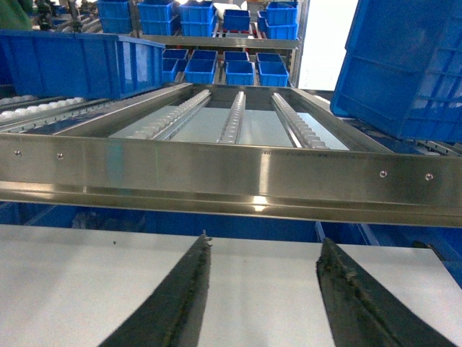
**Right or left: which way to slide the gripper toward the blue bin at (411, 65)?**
Right.

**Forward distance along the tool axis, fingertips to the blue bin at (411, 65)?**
About 36.5 cm.

